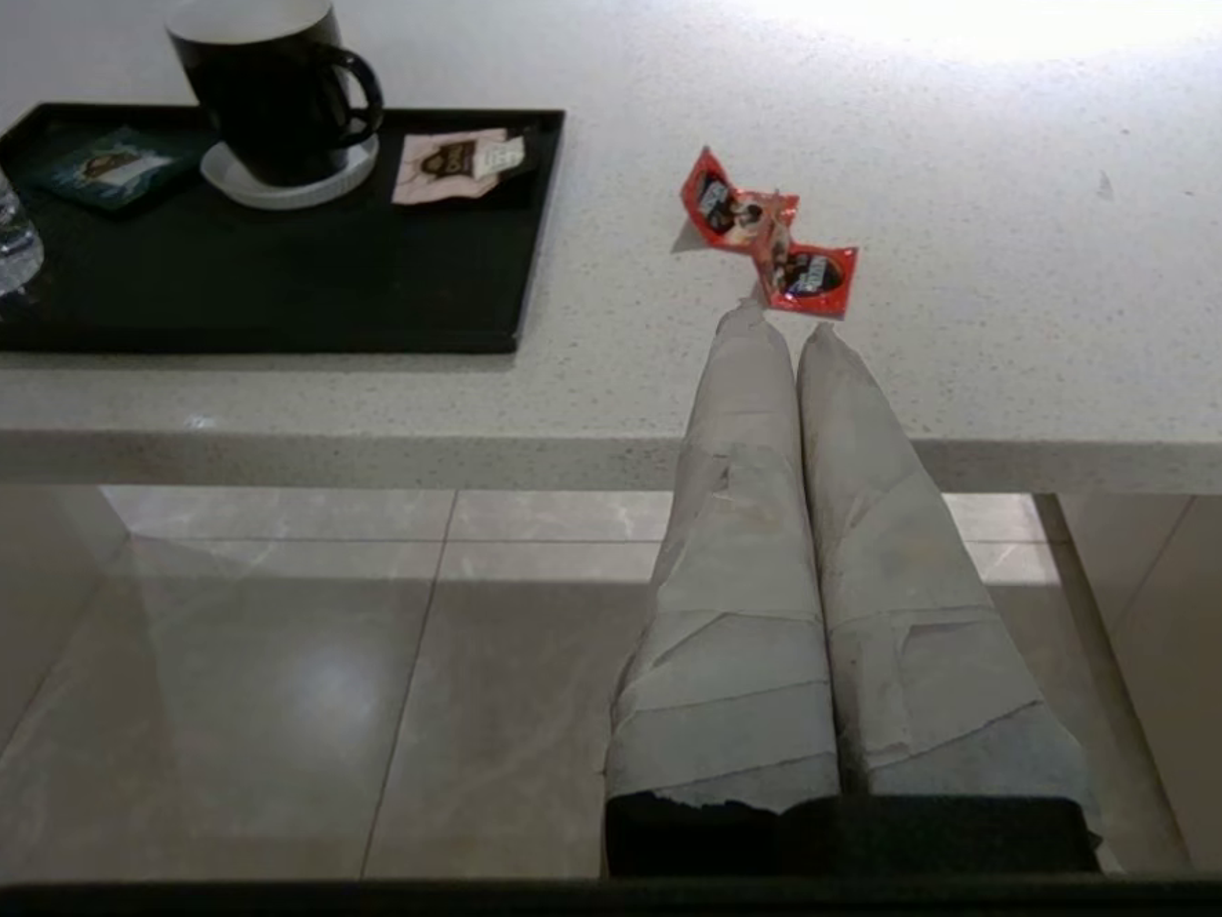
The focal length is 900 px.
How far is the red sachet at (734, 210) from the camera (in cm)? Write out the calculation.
Physical size ≈ 5.2 cm
Edge pixels: (684, 183), (763, 226)
Size in pixels = √((763 − 684)² + (226 − 183)²) = 90 px
Depth = focal length × physical size ÷ size in pixels = 900 × 5.2 ÷ 90 = 52.0 cm
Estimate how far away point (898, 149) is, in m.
0.59
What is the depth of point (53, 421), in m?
0.40
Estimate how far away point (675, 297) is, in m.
0.47
